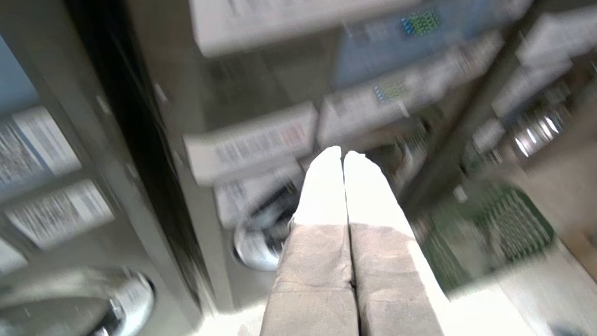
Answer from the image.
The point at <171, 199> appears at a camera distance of 707 mm.
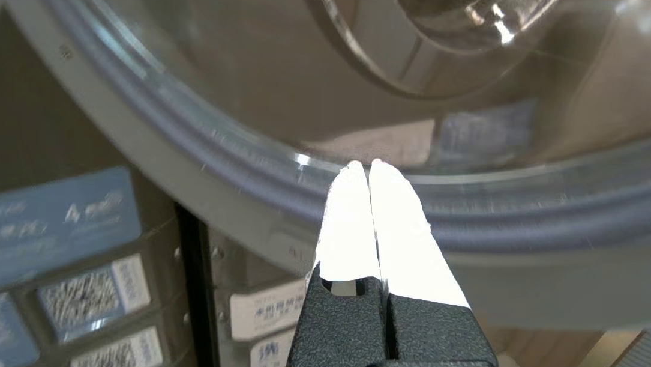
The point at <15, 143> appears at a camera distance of 333 mm.
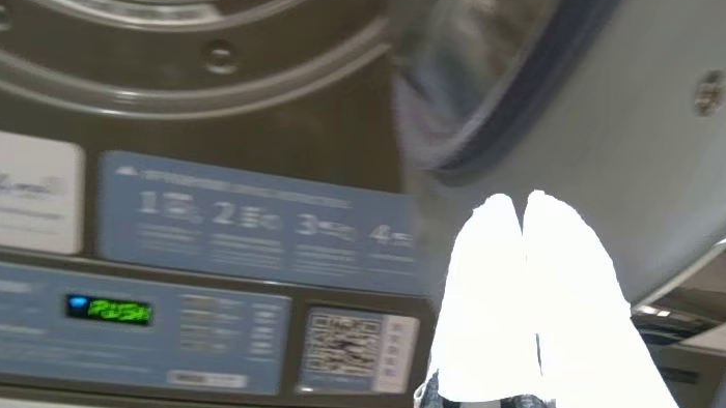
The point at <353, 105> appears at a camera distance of 577 mm.
